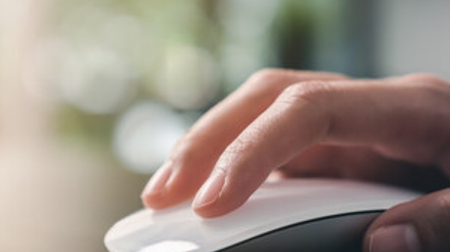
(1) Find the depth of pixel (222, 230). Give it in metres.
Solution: about 0.304 metres
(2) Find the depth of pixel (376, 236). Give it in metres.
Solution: about 0.309 metres
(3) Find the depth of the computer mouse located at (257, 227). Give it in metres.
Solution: about 0.303 metres
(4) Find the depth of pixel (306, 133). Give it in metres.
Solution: about 0.324 metres
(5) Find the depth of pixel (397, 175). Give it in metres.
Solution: about 0.410 metres
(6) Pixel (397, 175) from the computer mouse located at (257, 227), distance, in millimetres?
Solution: about 123 millimetres
